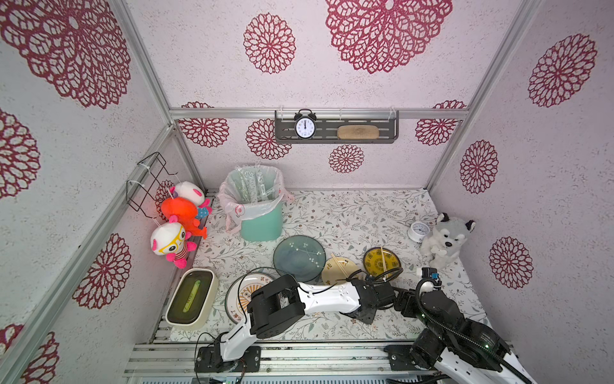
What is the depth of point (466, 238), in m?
0.840
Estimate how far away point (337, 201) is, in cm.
119.1
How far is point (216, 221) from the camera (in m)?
1.115
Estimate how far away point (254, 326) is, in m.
0.503
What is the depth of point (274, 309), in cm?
50.7
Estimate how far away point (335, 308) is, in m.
0.569
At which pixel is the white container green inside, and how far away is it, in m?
(192, 284), 0.866 m
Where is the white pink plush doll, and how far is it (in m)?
(189, 190), 0.954 m
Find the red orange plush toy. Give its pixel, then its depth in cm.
(177, 208), 91.3 cm
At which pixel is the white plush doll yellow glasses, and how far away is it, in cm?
(176, 246), 83.6 cm
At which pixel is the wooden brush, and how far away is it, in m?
(343, 132), 0.926 m
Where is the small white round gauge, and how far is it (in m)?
(418, 229), 1.031 m
